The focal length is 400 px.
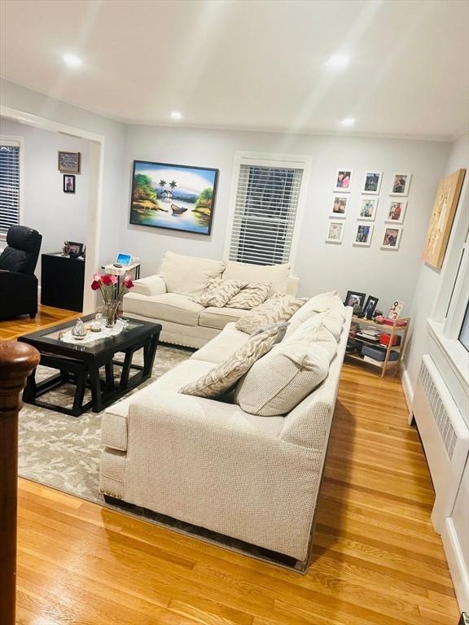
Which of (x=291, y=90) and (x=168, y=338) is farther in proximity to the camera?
(x=168, y=338)

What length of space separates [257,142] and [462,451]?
4.13 meters

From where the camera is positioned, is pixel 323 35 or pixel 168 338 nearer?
pixel 323 35

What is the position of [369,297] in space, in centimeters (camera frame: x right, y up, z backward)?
(155, 17, -457)

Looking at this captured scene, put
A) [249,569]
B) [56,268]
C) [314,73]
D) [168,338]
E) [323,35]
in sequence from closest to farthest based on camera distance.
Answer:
[249,569] → [323,35] → [314,73] → [168,338] → [56,268]

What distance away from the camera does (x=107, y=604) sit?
58.1 inches

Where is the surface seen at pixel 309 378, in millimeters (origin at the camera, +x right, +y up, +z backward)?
(323, -285, -1708)

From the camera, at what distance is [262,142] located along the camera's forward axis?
485 centimetres

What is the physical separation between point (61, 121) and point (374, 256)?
3.82m

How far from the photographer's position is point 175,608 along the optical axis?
149 centimetres

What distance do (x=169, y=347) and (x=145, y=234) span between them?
194 centimetres

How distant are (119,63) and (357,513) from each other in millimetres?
3325

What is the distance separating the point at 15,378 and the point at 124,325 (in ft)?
8.90

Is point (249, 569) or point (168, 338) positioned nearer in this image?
point (249, 569)

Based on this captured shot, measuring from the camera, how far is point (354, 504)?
7.20ft

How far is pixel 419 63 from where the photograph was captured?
2305mm

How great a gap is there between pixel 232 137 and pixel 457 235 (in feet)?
9.79

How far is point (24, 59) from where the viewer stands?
10.1 feet

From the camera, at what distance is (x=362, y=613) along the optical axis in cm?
157

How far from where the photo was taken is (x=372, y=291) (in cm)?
474

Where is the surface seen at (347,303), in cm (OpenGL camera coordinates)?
(132, 11, -465)

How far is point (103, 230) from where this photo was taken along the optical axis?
5250mm

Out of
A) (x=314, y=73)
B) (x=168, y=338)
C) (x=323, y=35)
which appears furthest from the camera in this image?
(x=168, y=338)
